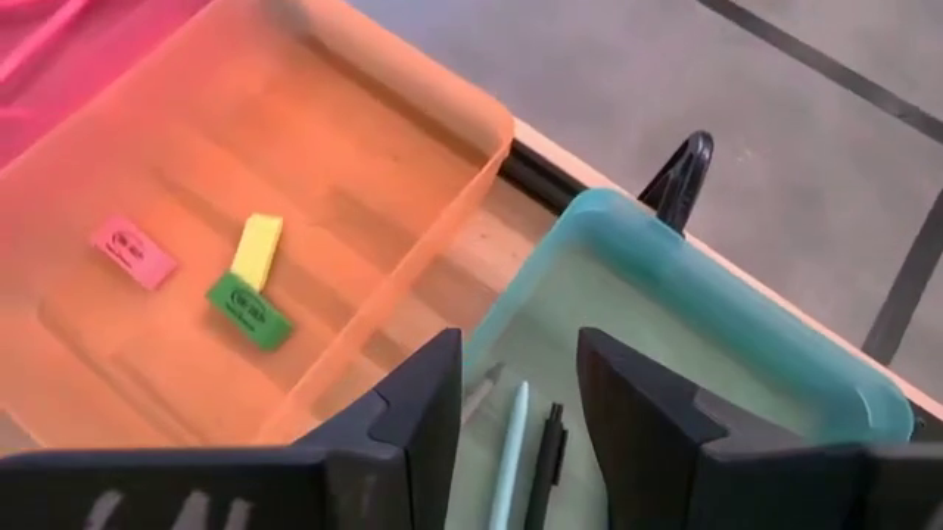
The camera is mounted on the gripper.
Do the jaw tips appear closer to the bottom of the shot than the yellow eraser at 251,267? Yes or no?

Yes.

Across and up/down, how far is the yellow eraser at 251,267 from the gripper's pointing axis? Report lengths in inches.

5.8 inches to the left; 1.7 inches down.

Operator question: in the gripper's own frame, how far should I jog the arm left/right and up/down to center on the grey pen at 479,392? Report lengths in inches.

0.5 inches to the left; 4.3 inches down.

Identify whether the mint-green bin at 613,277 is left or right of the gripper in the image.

Right.

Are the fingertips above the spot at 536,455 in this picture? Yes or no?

Yes.

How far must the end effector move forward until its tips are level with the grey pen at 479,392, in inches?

5.3 inches.

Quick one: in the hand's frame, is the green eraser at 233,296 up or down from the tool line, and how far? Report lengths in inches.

2.2 inches down.

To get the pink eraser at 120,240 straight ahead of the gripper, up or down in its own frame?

Down.

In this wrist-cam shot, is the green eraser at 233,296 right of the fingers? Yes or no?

No.

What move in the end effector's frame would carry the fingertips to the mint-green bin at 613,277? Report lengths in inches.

2.8 inches to the right; 2.2 inches down; 7.2 inches forward.

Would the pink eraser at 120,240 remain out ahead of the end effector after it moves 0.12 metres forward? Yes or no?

Yes.

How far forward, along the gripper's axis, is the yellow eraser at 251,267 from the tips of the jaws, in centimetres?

16.7 centimetres.

